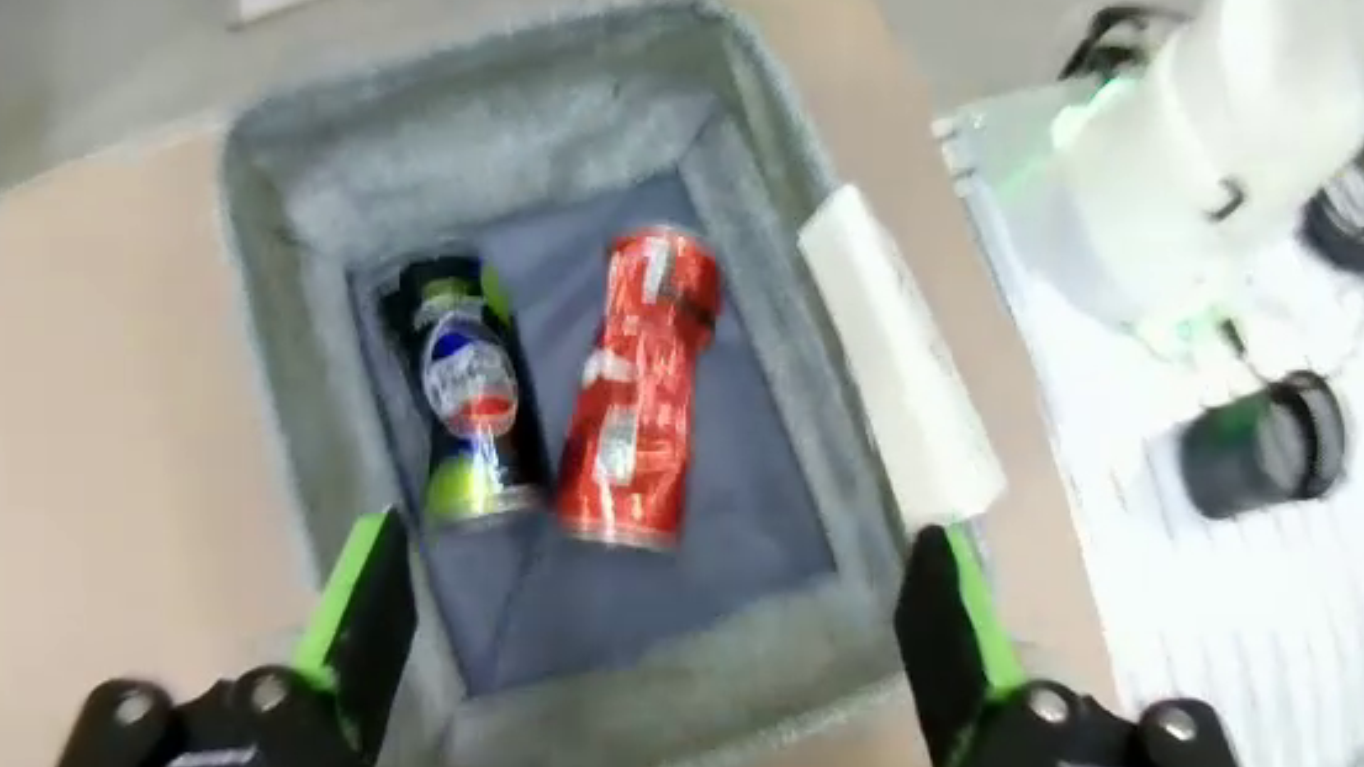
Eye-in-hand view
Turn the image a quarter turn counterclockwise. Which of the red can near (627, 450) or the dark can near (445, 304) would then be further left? The dark can
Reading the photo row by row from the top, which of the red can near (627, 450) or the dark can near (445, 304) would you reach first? The dark can
